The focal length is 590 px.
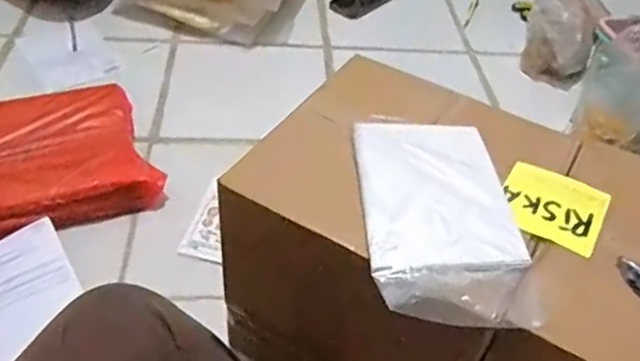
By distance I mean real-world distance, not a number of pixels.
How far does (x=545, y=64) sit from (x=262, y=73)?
55.2 centimetres

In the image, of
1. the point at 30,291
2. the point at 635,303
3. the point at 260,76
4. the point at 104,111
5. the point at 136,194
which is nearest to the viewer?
the point at 635,303

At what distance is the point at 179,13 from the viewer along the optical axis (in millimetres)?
1176

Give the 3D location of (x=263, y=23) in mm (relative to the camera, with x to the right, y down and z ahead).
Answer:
(-116, -321, 1216)

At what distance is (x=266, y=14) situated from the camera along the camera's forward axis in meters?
1.193

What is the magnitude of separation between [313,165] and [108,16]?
91.7cm

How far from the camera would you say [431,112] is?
528mm

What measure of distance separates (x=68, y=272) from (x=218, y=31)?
592 millimetres

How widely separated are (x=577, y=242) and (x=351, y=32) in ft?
3.058

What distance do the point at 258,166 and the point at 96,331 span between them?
0.614 feet

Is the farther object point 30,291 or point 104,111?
point 104,111

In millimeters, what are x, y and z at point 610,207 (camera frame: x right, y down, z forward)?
(220, 20, 450)

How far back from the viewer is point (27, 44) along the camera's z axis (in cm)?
112.2

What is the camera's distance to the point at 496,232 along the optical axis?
0.422 metres

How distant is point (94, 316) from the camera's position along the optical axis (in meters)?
0.492

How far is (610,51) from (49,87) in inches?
39.11

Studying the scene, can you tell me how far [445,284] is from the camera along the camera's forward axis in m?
0.367

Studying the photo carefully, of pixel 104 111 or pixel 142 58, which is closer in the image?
pixel 104 111

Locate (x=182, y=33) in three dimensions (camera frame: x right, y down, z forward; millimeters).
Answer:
(-276, -293, 1188)

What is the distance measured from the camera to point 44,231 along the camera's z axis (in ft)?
2.581

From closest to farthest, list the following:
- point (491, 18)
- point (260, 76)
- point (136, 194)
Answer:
1. point (136, 194)
2. point (260, 76)
3. point (491, 18)

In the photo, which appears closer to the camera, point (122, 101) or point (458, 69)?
point (122, 101)

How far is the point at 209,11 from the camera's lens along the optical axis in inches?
45.82
